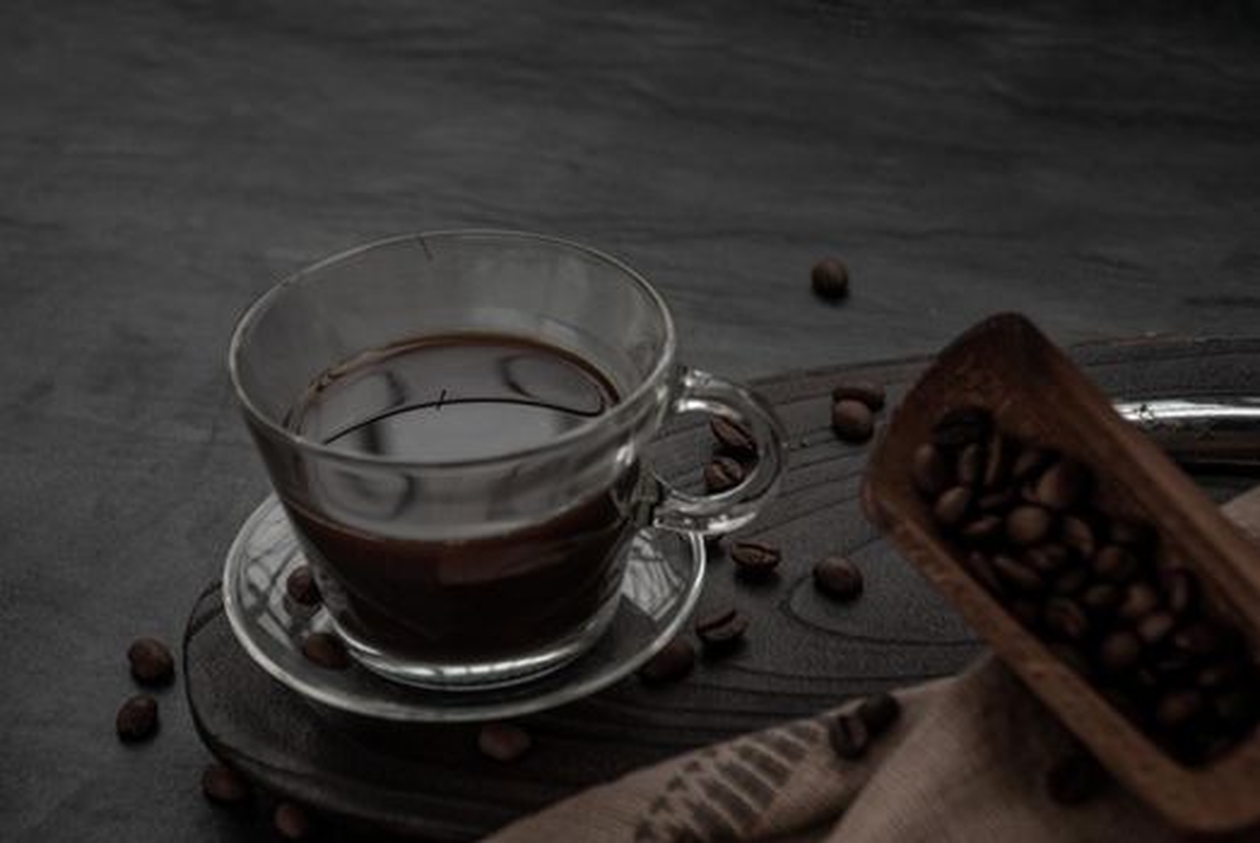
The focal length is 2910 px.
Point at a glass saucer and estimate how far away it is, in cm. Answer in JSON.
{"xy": [384, 699], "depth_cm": 59.5}
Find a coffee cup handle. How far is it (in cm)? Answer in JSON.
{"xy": [752, 482], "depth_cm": 60.4}
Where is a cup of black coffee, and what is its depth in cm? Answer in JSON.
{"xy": [475, 444], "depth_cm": 59.5}
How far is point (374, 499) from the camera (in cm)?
55.9
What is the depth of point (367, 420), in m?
0.603
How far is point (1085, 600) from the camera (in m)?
0.562
